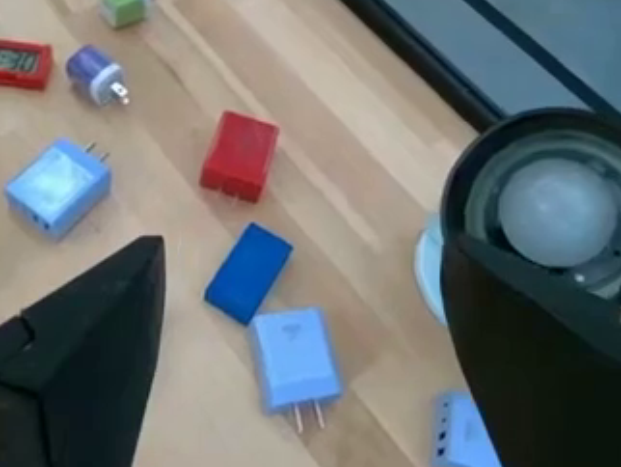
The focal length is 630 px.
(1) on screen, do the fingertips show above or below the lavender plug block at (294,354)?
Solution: In the camera image, the fingertips are above the lavender plug block at (294,354).
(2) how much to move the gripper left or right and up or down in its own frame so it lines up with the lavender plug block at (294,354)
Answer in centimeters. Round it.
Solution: Move the gripper 2 centimeters right and 19 centimeters down.
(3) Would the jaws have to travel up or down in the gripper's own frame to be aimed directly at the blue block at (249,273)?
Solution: To aim directly at the blue block at (249,273), the end effector must shift, in its own frame, down.
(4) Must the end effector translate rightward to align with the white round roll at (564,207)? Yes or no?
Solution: Yes.
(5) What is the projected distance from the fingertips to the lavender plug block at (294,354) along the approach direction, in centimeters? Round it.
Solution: Around 22 centimeters to go.
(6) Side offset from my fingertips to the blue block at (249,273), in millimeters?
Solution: Looks like 12 millimeters left.
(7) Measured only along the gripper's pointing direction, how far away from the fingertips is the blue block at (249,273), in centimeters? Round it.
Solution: 27 centimeters forward.
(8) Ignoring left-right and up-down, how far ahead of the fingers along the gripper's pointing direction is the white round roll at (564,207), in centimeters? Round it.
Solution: 20 centimeters.
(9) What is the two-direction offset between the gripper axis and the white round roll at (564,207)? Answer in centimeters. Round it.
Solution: The alignment correction needed for the white round roll at (564,207) in gripper coordinates is 15 centimeters right and 8 centimeters down.
